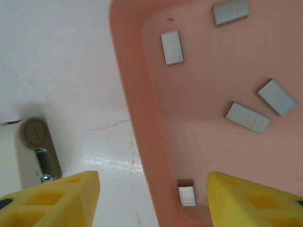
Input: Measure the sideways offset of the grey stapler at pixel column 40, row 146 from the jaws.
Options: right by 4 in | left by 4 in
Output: left by 4 in
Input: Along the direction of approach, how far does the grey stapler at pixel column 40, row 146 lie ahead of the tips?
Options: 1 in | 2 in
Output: 2 in
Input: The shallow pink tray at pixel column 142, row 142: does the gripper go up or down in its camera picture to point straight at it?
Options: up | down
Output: up
